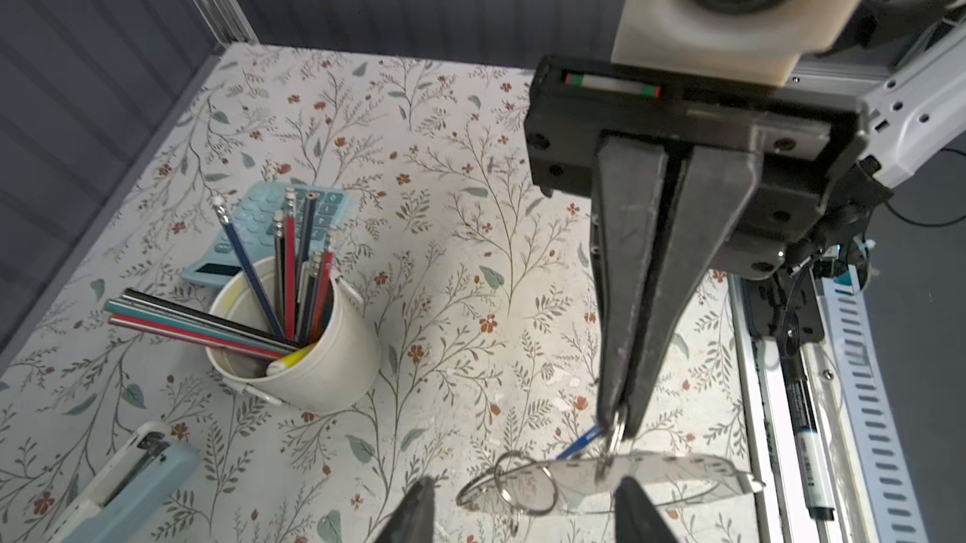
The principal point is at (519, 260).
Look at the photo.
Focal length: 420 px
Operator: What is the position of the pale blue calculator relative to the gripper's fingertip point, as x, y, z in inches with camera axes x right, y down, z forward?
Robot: -11.9, -1.9, 12.4
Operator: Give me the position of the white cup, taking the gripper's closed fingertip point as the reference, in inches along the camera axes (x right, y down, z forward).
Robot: -5.9, 1.3, 9.2
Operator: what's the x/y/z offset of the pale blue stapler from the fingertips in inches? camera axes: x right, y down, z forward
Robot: -11.7, 3.9, 9.5
